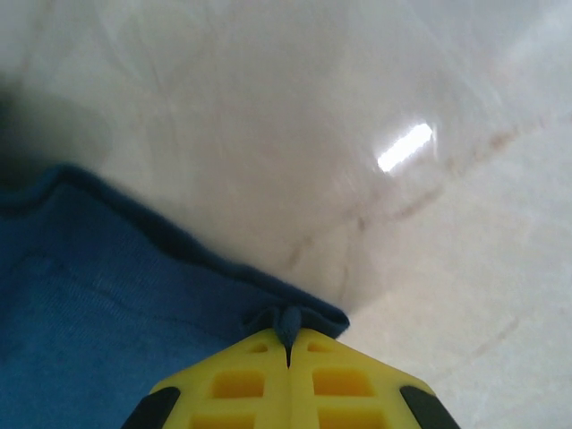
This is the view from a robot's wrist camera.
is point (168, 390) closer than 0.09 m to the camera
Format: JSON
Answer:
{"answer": true}
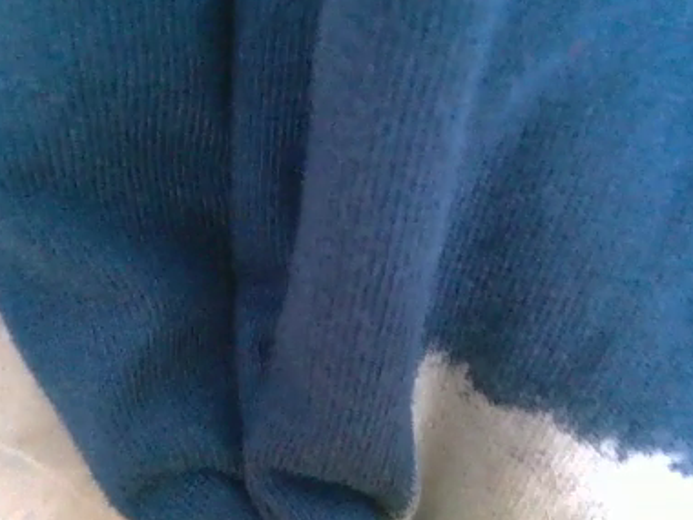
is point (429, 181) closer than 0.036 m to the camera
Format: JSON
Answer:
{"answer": false}
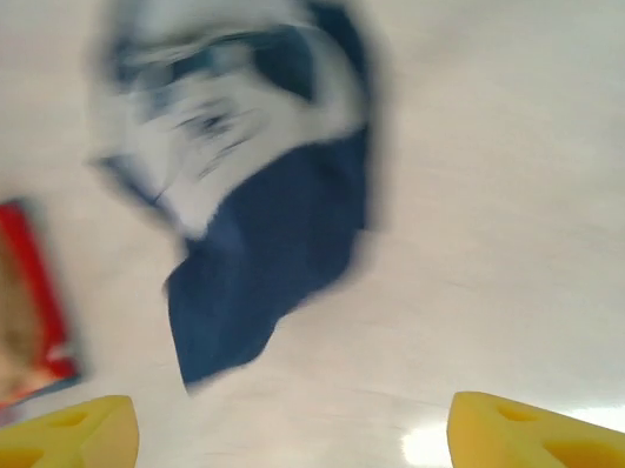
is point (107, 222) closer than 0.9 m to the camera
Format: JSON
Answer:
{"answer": true}
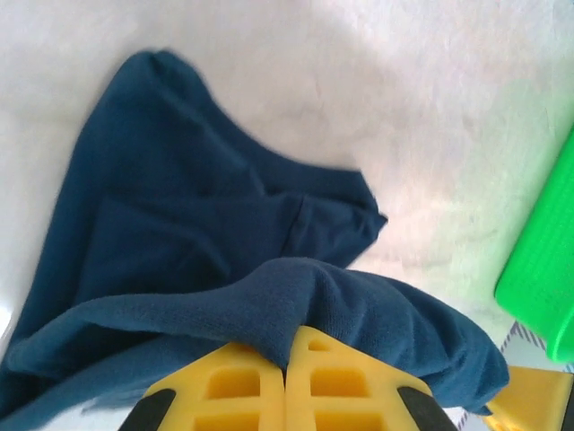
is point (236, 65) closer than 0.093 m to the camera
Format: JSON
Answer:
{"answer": false}
